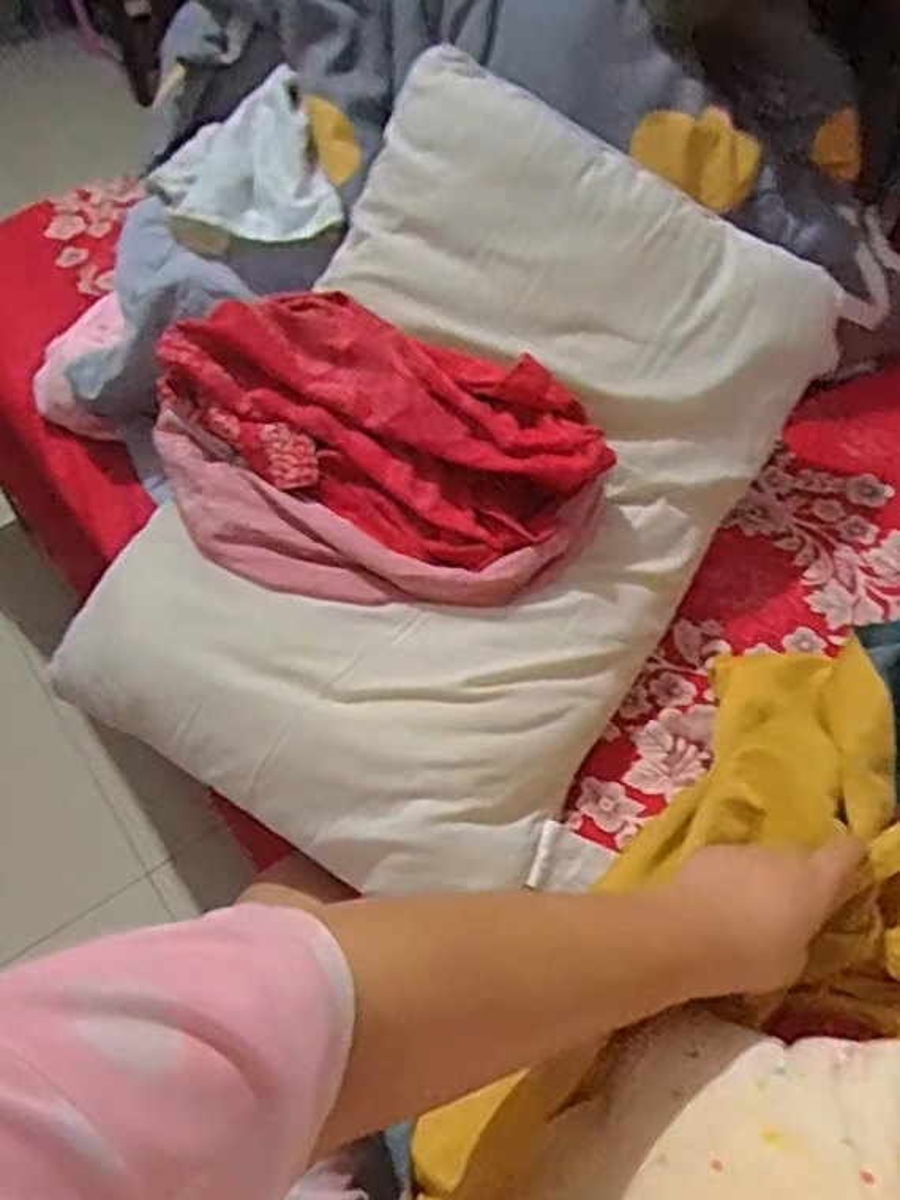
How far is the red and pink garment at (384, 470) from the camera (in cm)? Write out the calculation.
Opposite edges: (155, 354), (600, 503)
True span ≈ 36.1 cm
Span in pixels = √((600 - 155)² + (503 - 354)²) = 469 px
Focal length ≈ 930 px
Depth = focal length × true span / span in pixels = 930 × 36.1 / 469 = 71.6 cm
